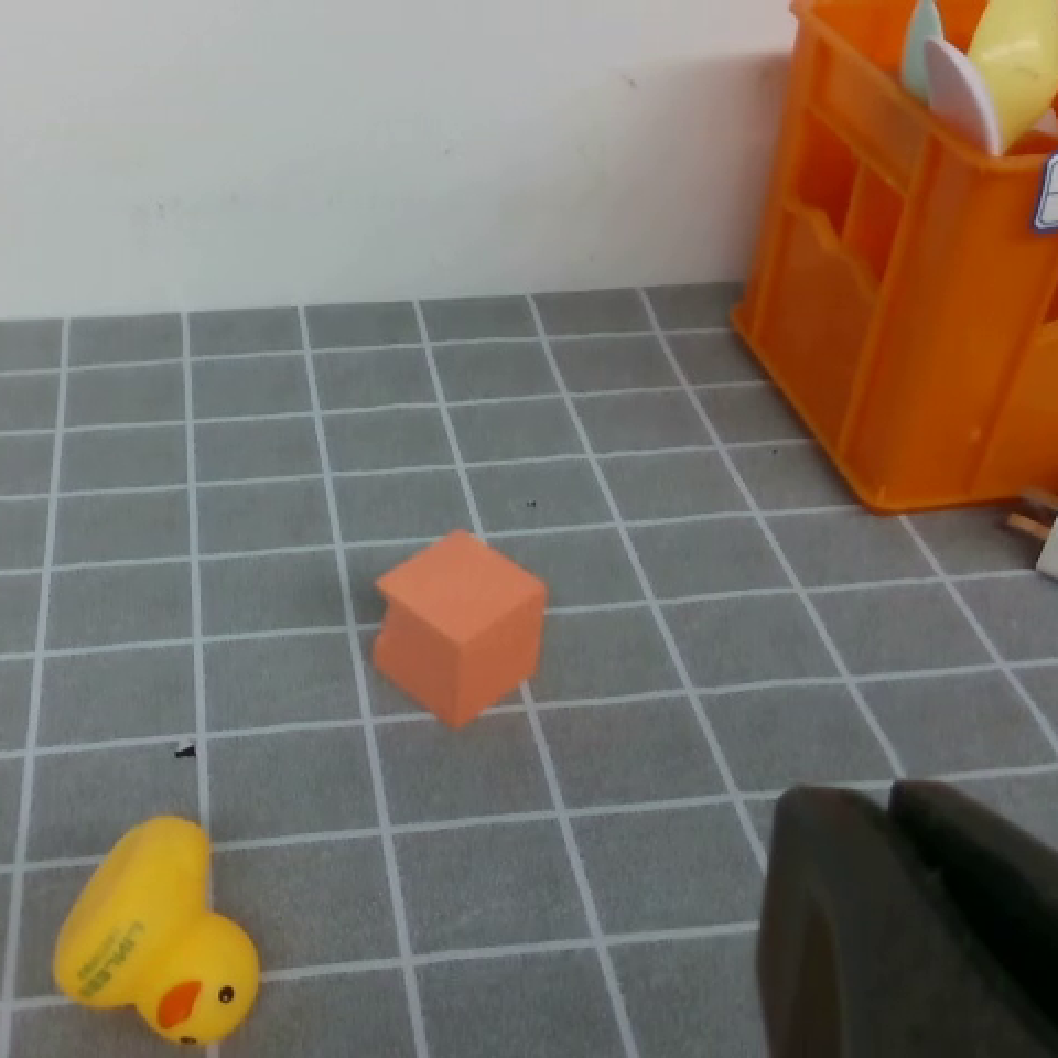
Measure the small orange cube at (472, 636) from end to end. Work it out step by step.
True size ≈ 5.5 cm
Edges: (390, 572), (527, 679)
Size in pixels = √((527 - 390)² + (679 - 572)²) = 174 px
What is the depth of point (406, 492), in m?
0.487
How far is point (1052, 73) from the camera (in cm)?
43.9
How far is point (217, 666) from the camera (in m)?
0.419
